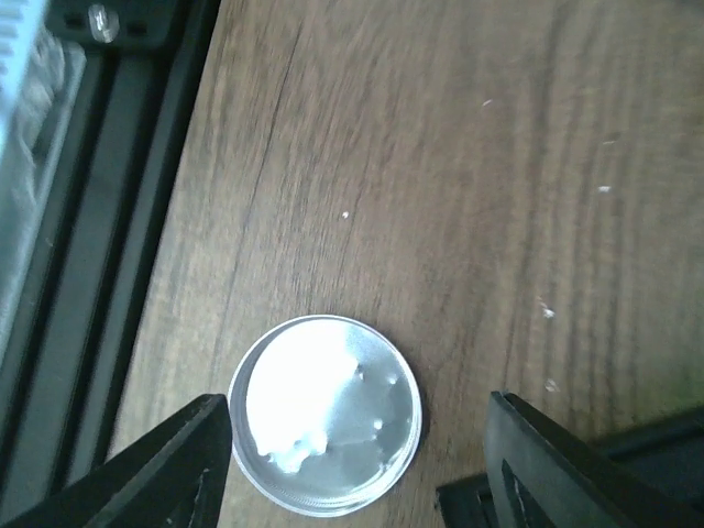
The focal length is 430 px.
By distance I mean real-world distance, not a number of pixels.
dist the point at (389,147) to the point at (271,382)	13 cm.
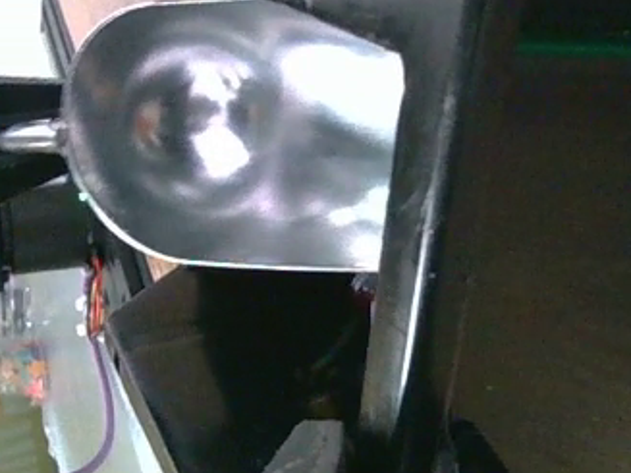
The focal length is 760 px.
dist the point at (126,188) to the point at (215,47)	4 cm.
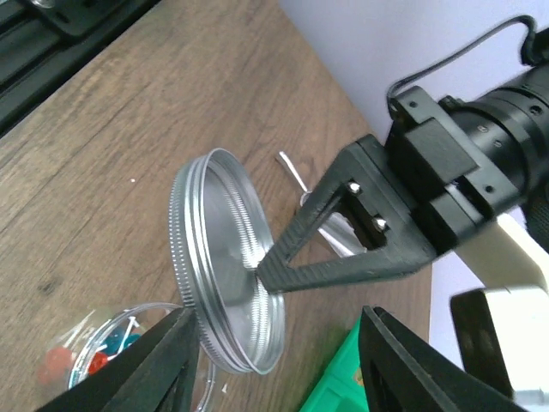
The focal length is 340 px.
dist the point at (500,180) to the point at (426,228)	3 cm.
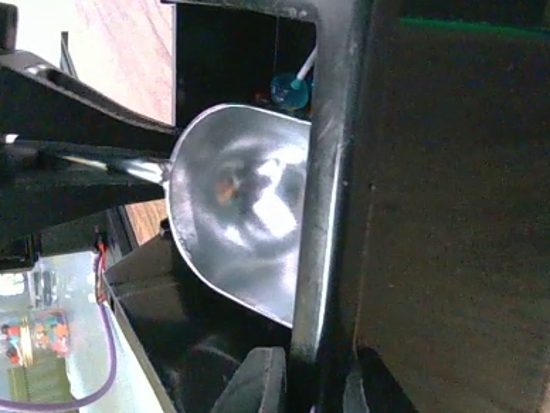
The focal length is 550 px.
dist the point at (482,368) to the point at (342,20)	8 cm.
